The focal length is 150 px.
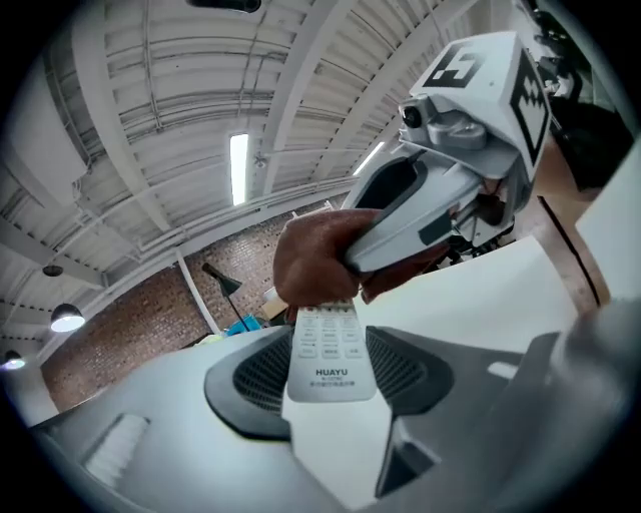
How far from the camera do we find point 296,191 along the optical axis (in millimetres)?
3374

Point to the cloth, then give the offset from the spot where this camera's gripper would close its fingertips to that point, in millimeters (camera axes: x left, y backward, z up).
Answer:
(312,264), offset (14, 12, 47)

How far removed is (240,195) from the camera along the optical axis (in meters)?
1.999

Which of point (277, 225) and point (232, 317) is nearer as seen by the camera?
point (232, 317)

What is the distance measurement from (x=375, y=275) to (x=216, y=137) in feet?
8.226

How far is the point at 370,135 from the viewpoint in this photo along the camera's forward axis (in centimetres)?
336.1

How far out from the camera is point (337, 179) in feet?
13.248

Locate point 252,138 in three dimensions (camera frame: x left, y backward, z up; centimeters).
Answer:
(105.8, -184.5, 174.2)

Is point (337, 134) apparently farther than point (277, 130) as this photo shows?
Yes

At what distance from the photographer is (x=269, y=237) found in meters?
3.110

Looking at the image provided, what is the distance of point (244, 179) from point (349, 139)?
2.403m

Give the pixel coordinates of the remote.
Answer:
[326,354]

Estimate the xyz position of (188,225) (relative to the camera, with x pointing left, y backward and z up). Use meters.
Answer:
(2.228, -2.011, 0.461)

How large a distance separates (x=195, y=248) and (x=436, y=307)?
3.382 metres

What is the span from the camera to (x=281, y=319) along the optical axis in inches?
26.59

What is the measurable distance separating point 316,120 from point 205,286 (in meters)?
3.539

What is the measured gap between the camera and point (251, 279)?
2683 millimetres

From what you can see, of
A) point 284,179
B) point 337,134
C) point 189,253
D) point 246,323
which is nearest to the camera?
point 246,323

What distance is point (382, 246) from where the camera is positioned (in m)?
0.085
